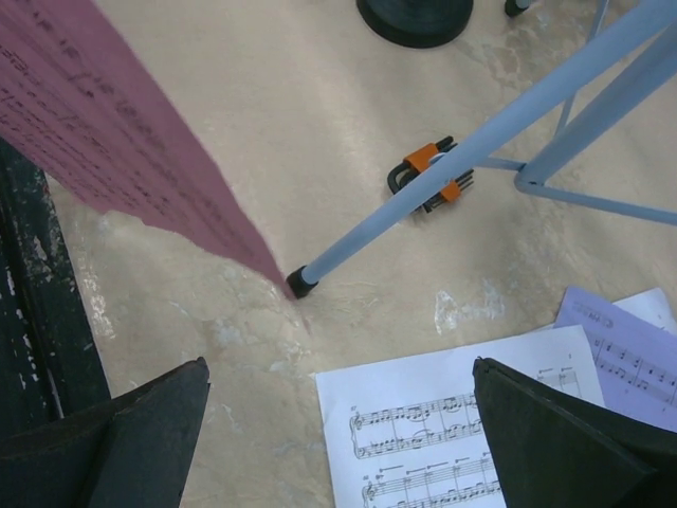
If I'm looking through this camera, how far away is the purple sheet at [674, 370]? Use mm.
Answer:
348mm.
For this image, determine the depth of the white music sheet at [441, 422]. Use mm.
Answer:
324mm.
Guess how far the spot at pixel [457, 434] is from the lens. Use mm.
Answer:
323mm.
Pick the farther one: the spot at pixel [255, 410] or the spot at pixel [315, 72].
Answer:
The spot at pixel [315, 72].
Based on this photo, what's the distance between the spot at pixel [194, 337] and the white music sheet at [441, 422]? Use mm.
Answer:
188mm.
